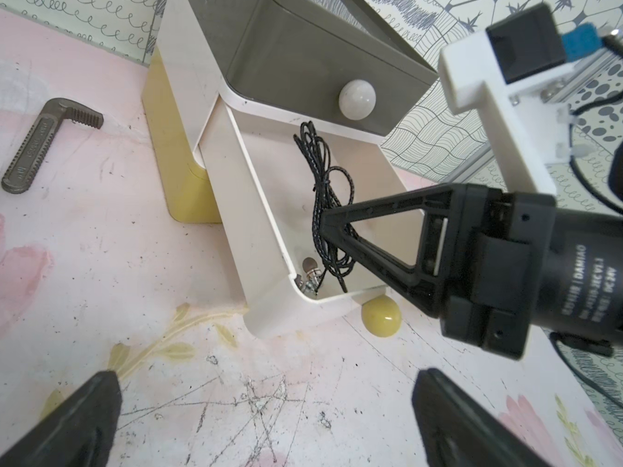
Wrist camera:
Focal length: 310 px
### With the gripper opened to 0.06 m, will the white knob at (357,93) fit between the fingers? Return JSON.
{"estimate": true}

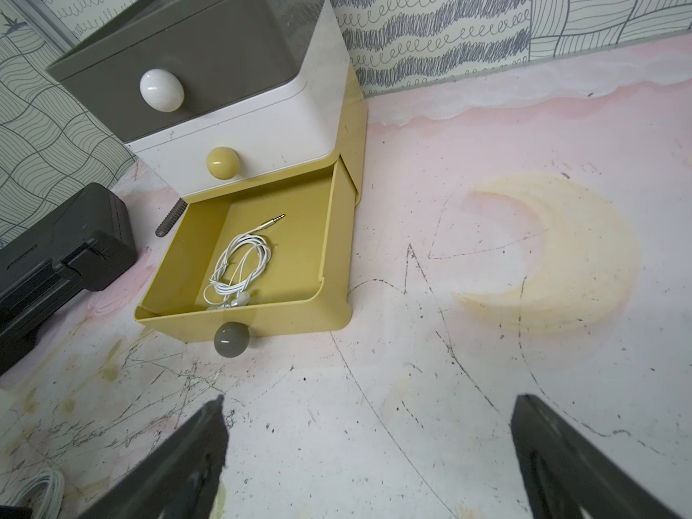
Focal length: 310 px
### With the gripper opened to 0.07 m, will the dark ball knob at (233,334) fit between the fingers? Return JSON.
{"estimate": true}

